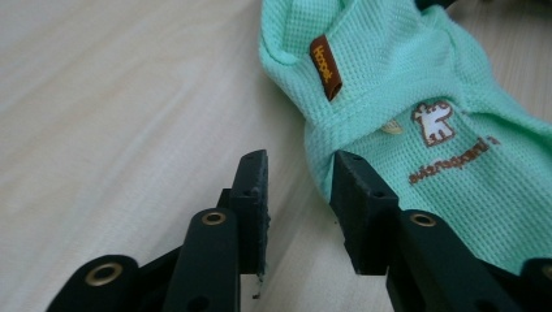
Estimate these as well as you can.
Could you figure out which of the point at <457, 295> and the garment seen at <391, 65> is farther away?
the garment seen at <391, 65>
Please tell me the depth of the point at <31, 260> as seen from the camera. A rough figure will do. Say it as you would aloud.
eleven centimetres
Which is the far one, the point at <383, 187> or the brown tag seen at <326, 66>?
the brown tag seen at <326, 66>
